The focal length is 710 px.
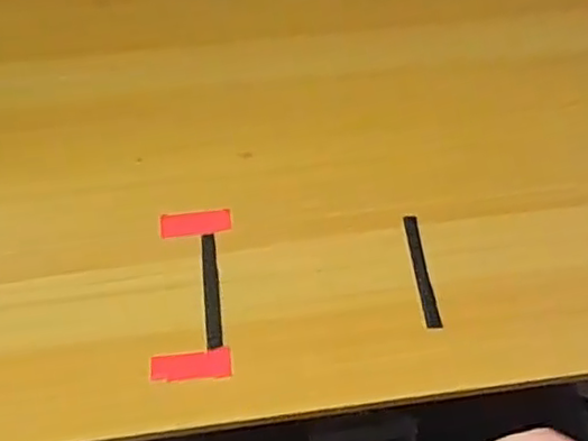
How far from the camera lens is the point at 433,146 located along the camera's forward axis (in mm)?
536

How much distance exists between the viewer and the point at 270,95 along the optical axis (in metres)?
0.560

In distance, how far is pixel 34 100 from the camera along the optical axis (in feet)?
1.863

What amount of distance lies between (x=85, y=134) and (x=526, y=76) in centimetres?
34.0

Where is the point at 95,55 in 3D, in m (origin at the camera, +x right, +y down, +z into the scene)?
(-0.170, -0.142, 0.602)

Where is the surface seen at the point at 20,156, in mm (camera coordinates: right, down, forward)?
(-206, -49, 530)

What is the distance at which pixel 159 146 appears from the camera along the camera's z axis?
1.769 feet

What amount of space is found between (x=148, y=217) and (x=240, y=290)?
0.283 ft

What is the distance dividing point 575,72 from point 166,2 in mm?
348

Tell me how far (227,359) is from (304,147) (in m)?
0.177

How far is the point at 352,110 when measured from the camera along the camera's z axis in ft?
1.809

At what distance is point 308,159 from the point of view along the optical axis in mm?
533

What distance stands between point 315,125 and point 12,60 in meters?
0.265

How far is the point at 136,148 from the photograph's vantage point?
1.766 feet

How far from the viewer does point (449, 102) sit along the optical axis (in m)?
0.545

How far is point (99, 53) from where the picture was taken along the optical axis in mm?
603

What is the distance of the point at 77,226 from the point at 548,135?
1.134 feet

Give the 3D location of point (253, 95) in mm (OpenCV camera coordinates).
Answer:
(-33, -99, 562)
